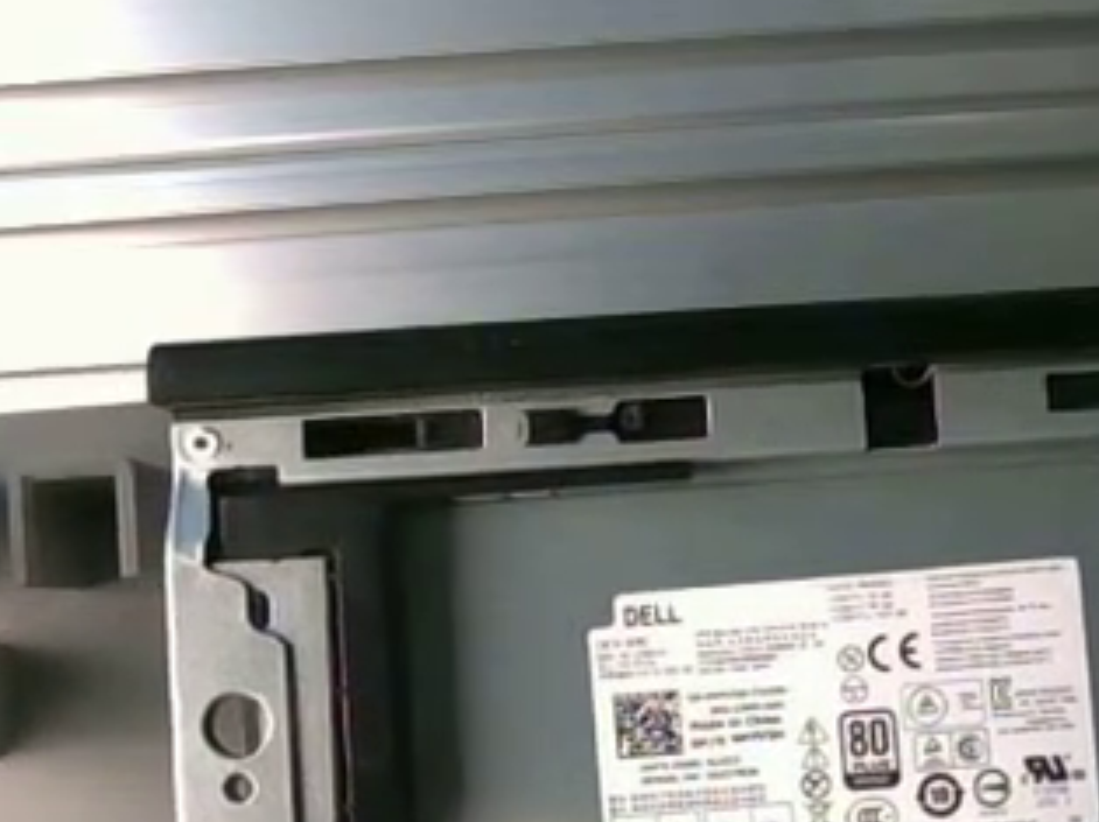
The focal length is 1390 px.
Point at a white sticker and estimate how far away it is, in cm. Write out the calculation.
Pixel: (873, 708)
Edge pixels: (595, 736), (1090, 692)
Size in the image = sqrt((1090 - 595)**2 + (736 - 692)**2) = 497 px
Actual size ~ 7.7 cm
Depth = focal length * actual size / size in the image = 1390 * 7.7 / 497 = 21.5 cm
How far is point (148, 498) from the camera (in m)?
0.34
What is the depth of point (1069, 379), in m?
0.21
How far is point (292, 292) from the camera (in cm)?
37.6
